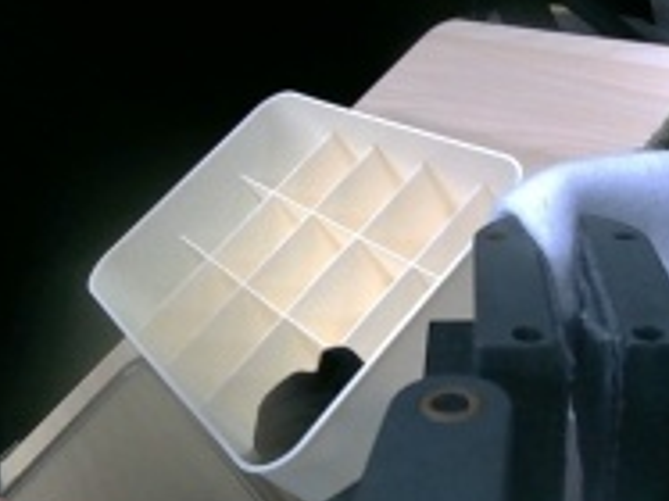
The camera sees point <155, 166> at a depth of 145 cm.
From where the picture was taken, point <223, 259> is about 55 cm away.
A string stretched from point <499, 159> to point <330, 237> would measure 15 cm.
The real-world distance between point <180, 173> and point <173, 137> is approximately 7 cm.
distance from point <205, 384> to point <223, 259> is roughly 10 cm
From the viewpoint of this photo, point <180, 173> is 147 cm away.
